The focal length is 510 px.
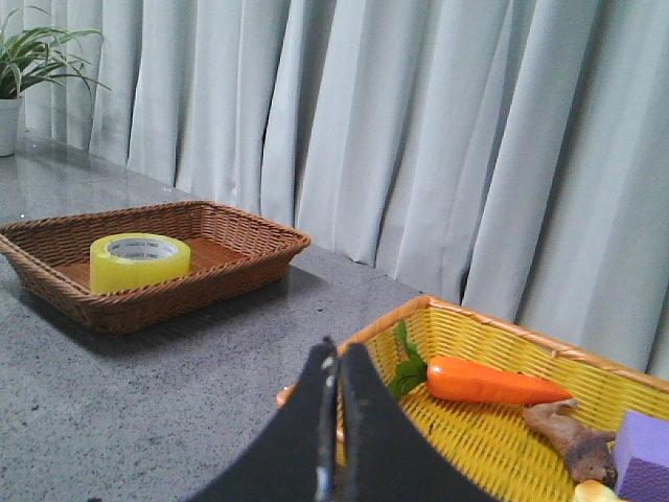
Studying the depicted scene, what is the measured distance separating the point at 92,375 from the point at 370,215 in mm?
480

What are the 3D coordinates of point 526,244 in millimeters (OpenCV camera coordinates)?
(249, 5, 681)

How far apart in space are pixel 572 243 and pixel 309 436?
660 millimetres

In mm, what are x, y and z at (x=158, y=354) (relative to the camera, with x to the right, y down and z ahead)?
(-181, 114, 515)

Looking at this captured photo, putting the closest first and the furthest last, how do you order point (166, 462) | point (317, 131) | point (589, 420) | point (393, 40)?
1. point (166, 462)
2. point (589, 420)
3. point (393, 40)
4. point (317, 131)

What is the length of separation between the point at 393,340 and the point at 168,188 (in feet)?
2.51

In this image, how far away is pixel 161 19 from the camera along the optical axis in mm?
1050

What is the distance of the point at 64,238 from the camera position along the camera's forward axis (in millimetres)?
652

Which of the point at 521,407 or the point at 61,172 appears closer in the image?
the point at 521,407

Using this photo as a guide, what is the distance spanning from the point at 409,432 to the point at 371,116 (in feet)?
2.46

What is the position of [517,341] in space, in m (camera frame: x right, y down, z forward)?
(0.187, 0.106, 0.537)

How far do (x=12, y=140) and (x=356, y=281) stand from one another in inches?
35.60

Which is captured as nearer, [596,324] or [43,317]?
[43,317]

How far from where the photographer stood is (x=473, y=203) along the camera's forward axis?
702mm

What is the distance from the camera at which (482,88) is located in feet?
2.20

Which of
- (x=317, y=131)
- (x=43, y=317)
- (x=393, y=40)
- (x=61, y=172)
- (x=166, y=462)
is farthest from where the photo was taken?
(x=61, y=172)

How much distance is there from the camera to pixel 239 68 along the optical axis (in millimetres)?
926

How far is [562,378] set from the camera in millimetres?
509

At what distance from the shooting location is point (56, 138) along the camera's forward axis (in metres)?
1.42

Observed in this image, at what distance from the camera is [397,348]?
0.52 m

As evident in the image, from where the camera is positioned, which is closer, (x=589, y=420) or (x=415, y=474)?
(x=415, y=474)

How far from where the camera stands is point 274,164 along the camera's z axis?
92.2 cm

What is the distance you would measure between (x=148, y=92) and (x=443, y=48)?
0.71m
